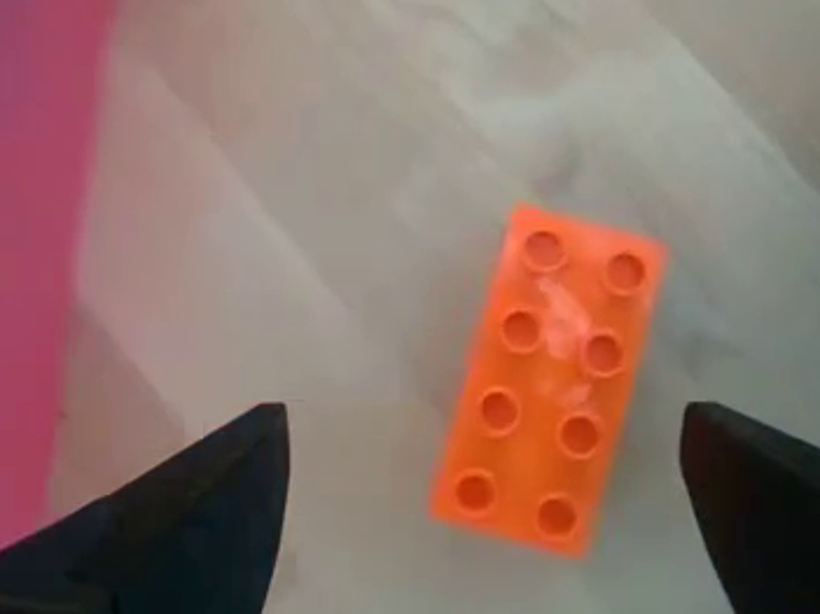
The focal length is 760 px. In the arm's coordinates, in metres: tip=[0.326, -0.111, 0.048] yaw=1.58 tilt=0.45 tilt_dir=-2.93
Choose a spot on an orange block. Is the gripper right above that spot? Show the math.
Orange block: pixel (561, 379)
Going straight down, the gripper lands at: (485, 416)
Gap right in the image ≈ 0.014 m
Gap up in the image ≈ 0.007 m
Image right, in the arm's axes = (cos(yaw), sin(yaw)) = (cos(1.58), sin(1.58)) = (-0.009, 1.000)
Image up, in the arm's axes = (-sin(yaw), cos(yaw)) = (-1.000, -0.009)
Move = gap right · image right + gap up · image up = 0.014 · (-0.009, 1.000) + 0.007 · (-1.000, -0.009) = (-0.007, 0.014) m
Goal = tip + move = (0.326, -0.111) + (-0.007, 0.014) = (0.319, -0.097) m
Length of the move = √((-0.007)² + 0.014²) = 0.016 m
Lined up (within 0.02 m)? 0.016 < 0.02, so yes
